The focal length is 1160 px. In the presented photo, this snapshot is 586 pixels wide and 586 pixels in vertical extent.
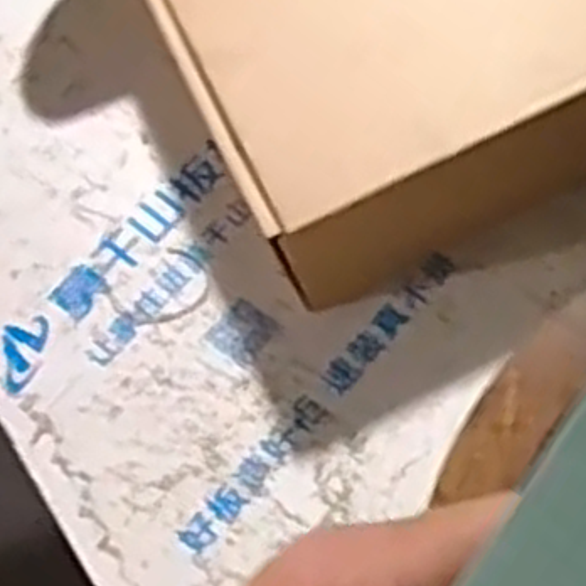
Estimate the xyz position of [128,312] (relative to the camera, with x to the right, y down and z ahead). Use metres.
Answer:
(-0.101, 0.012, 0.749)

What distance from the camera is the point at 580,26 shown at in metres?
0.646

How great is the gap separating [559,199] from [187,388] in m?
0.252

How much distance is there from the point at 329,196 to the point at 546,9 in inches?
6.65

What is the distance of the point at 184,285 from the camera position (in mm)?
748

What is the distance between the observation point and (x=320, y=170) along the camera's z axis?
0.638 meters

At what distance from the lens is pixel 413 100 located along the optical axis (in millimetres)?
646

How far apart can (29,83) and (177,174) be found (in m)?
0.140

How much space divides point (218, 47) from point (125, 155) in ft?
0.480

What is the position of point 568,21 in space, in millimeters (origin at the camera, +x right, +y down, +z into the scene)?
(156, -155, 648)

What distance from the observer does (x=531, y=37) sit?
25.57 inches

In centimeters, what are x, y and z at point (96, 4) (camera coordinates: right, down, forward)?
(-13.7, -20.5, 85.3)

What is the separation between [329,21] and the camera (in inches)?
26.66

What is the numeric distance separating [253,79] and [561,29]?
0.582 feet

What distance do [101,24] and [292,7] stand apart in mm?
209

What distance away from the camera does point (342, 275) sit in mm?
658

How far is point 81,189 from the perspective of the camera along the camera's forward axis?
0.783m

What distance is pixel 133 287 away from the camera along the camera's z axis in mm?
756
